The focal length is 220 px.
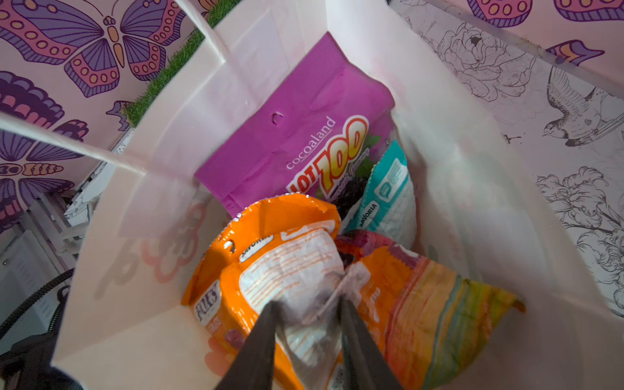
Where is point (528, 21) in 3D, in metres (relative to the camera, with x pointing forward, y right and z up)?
(0.333, 0.338, 0.240)

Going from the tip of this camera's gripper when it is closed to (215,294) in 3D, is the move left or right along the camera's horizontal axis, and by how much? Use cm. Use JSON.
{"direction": "left", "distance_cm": 5.2}

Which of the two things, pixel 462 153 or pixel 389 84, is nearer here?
pixel 462 153

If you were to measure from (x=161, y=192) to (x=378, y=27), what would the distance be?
0.144 m

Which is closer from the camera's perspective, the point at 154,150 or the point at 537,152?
the point at 154,150

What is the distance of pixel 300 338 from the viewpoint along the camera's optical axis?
88 millimetres

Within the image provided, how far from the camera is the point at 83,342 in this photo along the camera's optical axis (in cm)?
9.1

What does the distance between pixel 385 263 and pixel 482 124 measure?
0.255 feet

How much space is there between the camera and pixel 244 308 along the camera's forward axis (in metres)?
0.100

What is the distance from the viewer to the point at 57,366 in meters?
0.081

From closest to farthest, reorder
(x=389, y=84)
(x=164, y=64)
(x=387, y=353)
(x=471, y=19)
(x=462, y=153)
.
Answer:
(x=387, y=353) → (x=462, y=153) → (x=389, y=84) → (x=471, y=19) → (x=164, y=64)

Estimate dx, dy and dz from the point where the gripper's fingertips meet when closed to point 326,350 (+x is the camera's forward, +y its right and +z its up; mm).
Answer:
(-7, 8, -9)

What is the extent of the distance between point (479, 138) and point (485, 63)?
341mm

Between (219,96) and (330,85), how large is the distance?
0.071 metres

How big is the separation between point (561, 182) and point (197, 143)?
1.443ft

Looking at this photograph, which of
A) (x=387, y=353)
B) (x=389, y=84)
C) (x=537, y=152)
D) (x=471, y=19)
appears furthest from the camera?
(x=471, y=19)

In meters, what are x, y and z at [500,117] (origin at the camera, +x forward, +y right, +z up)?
(0.322, 0.286, 0.101)

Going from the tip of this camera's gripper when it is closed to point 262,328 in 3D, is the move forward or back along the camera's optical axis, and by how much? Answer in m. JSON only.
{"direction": "back", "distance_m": 0.018}

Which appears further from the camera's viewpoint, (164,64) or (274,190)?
(164,64)

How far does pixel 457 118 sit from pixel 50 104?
23.16 inches

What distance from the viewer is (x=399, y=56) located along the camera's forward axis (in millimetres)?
125

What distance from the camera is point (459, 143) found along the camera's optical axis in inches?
4.76

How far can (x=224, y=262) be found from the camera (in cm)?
12.4

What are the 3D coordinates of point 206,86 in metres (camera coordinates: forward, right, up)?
(0.109, -0.049, 0.048)

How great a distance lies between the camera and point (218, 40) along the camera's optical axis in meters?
0.103

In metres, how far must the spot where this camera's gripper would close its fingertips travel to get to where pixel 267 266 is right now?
0.027

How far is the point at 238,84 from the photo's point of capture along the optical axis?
12.2 cm
